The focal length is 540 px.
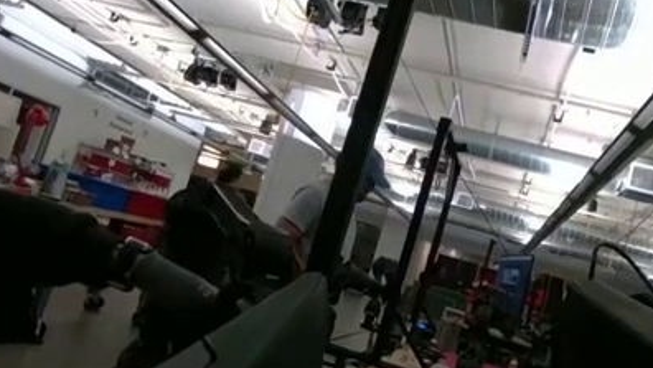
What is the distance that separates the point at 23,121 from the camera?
12.950ft

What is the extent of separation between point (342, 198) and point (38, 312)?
3.98 meters

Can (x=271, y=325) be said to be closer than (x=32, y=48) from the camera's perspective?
Yes

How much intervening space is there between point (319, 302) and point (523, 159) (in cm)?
553.1

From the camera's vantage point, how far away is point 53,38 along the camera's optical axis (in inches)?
231.91

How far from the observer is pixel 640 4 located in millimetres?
2290

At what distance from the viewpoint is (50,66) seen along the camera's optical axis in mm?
5865

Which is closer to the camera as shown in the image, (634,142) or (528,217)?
(634,142)

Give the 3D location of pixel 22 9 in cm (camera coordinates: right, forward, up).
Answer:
(-295.5, 575.9, 171.2)

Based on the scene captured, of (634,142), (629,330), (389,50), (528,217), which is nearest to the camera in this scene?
(629,330)

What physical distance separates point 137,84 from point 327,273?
5779 millimetres

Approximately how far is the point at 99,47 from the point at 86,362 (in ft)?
11.37

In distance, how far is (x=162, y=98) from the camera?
6.12m

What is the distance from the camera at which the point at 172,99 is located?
6.12m

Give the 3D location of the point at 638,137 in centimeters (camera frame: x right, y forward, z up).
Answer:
(178.4, 286.3, 26.8)

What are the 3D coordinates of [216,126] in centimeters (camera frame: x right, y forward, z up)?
(-118.3, 617.1, 63.3)

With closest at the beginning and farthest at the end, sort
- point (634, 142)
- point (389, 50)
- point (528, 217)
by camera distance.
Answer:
point (389, 50) → point (634, 142) → point (528, 217)

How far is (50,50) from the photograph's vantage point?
5.87 metres

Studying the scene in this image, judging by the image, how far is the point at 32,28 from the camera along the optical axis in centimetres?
579.7

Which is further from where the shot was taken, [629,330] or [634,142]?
[634,142]

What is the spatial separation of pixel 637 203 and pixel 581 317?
603.0 cm

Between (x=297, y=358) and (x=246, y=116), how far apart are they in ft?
20.33

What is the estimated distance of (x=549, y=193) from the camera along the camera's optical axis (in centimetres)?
536.2
